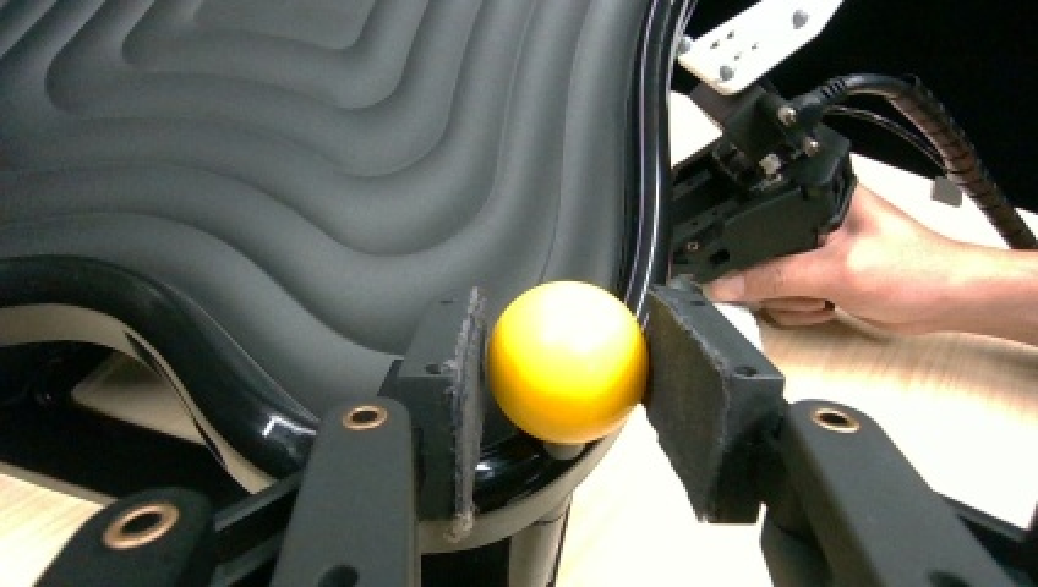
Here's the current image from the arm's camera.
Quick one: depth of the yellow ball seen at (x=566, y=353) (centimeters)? About 9.0 cm from the camera.
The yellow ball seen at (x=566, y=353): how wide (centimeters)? Somewhere near 2.8 cm.
